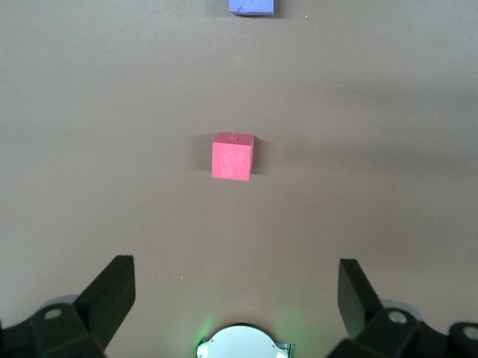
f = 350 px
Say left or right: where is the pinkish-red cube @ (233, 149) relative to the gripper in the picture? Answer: left
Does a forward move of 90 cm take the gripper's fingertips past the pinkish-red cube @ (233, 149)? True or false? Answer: true
